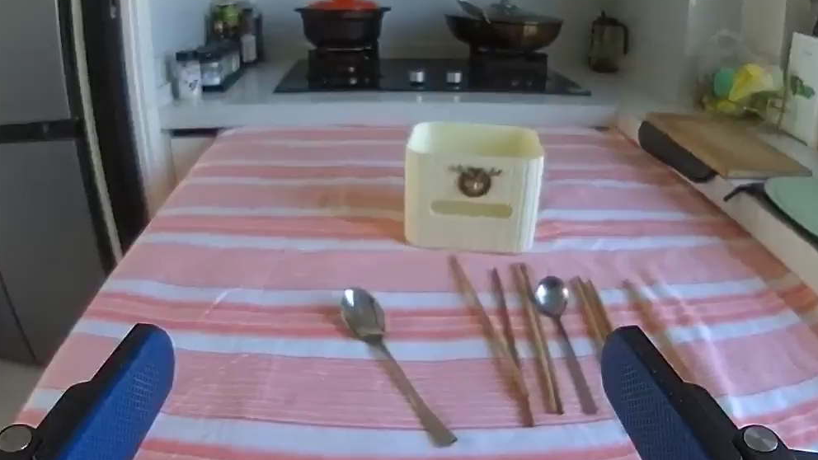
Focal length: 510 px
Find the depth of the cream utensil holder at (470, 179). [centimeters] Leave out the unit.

57.1

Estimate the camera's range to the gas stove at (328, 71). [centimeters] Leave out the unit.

124.2

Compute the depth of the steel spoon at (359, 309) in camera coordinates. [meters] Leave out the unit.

0.473

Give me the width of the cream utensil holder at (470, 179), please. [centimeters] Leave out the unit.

15.7

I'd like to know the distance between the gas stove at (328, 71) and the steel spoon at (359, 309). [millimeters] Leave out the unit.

875

